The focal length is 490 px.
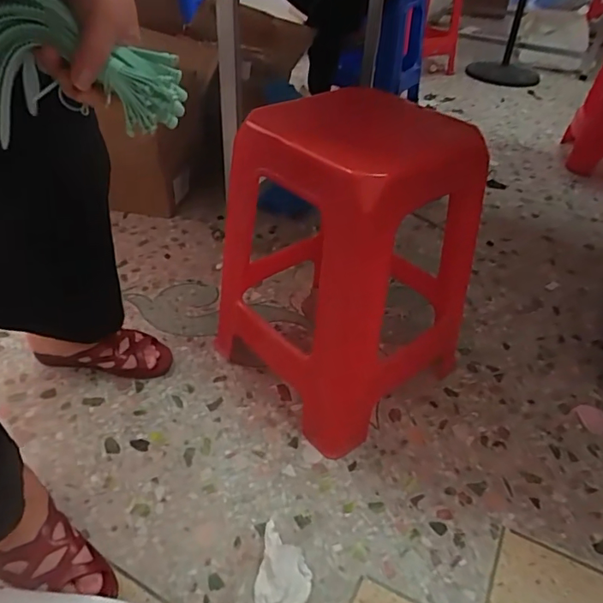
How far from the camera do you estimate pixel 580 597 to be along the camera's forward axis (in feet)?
2.212

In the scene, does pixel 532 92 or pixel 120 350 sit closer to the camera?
pixel 120 350

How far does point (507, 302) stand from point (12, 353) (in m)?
1.037

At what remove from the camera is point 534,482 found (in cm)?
81.2

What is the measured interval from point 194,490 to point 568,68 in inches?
104.06

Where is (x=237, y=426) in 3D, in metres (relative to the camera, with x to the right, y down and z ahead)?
(-0.109, 0.215, 0.848)

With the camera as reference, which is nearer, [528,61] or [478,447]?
[478,447]

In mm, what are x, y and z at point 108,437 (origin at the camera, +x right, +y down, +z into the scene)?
(-321, 226, 822)

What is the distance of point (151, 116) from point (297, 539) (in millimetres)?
584

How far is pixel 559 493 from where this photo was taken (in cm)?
79.5

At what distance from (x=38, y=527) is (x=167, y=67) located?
585 mm

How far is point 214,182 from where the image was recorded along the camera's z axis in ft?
4.586

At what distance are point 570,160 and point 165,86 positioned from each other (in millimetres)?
1713

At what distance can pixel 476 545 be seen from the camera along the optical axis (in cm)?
72.7

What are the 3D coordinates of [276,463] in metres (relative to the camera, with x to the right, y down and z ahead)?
(-0.041, 0.264, 0.805)

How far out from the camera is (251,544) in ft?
2.307

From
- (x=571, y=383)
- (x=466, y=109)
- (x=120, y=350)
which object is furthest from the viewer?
(x=466, y=109)

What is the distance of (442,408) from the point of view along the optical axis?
3.002 ft

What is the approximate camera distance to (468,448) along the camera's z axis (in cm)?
85.5

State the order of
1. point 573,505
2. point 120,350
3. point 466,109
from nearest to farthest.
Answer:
point 573,505 → point 120,350 → point 466,109

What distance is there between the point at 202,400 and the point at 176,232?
1.814 feet

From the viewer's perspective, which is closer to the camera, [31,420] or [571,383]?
[31,420]

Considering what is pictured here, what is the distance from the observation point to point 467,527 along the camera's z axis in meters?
0.746
